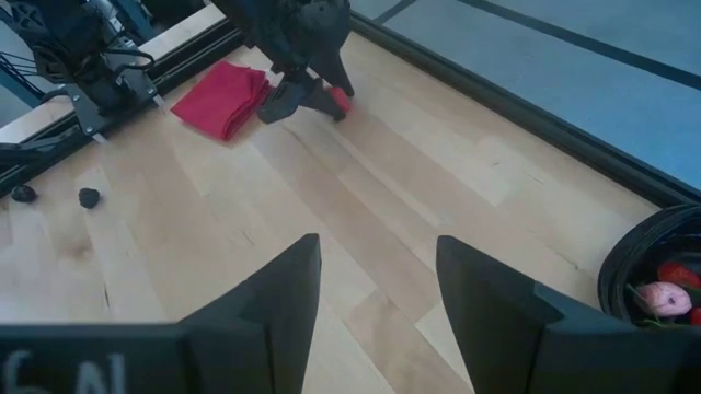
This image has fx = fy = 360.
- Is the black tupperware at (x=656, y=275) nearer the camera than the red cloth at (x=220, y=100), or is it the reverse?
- The black tupperware.
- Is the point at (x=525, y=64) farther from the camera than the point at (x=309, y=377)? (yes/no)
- Yes.
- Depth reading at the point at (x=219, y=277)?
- Roughly 388 mm.
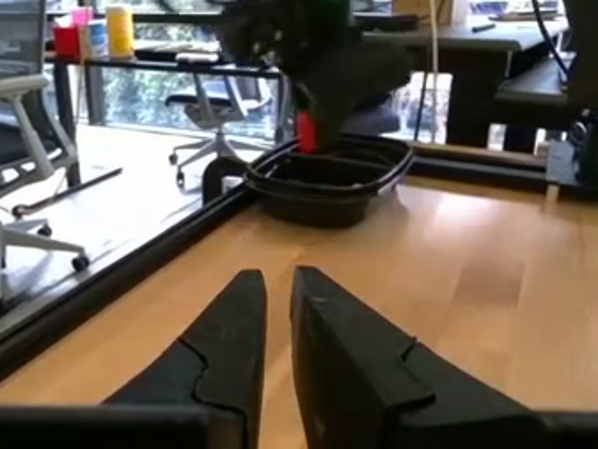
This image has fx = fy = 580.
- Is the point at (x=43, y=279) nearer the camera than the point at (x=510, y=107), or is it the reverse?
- The point at (x=510, y=107).
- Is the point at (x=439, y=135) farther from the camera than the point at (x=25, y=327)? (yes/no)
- Yes.
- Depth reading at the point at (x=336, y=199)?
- Roughly 569 mm.
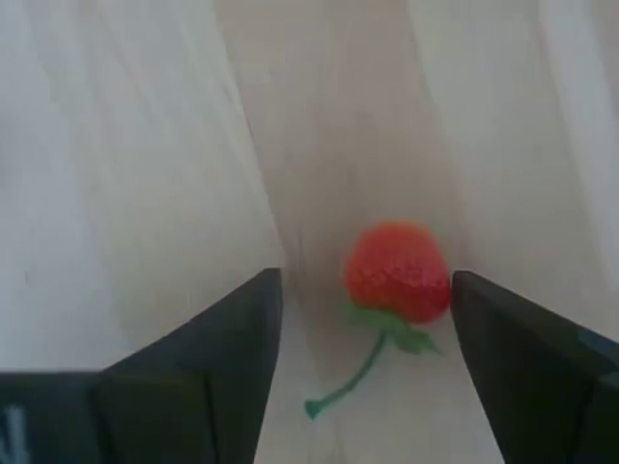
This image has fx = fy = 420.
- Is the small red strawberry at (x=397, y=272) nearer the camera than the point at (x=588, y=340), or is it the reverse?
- The point at (x=588, y=340).
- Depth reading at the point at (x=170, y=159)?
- Roughly 115 mm.
